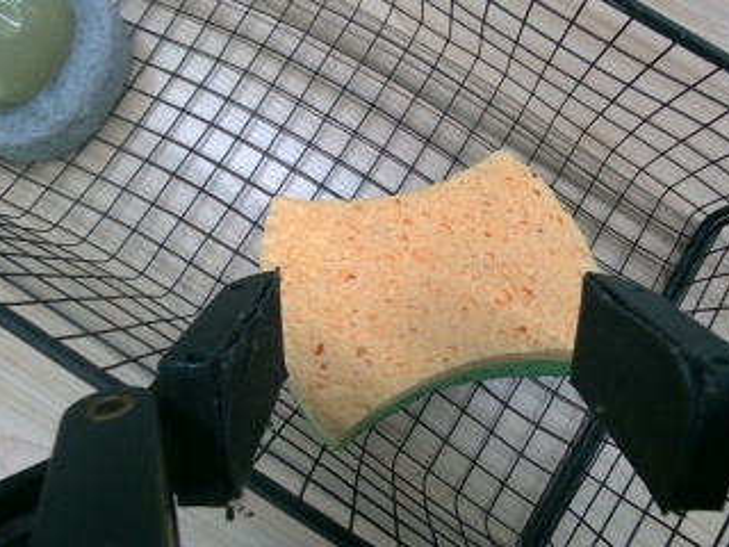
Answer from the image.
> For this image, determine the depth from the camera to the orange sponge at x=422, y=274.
0.144m
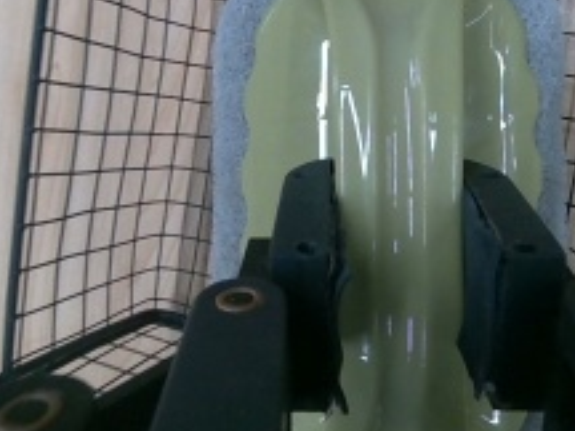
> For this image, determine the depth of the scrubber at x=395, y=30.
0.086m
